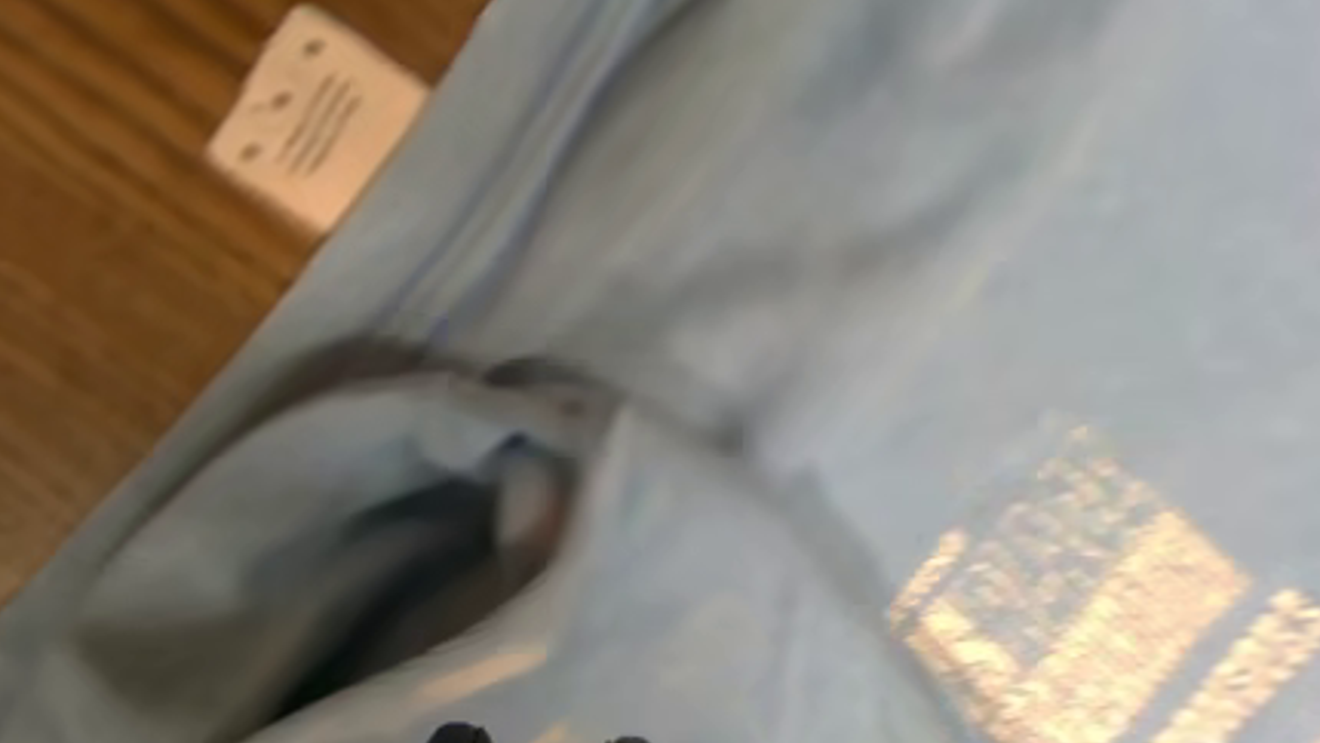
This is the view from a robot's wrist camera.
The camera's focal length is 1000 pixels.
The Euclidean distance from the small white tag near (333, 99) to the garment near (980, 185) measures ten centimetres.
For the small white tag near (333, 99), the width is two centimetres.
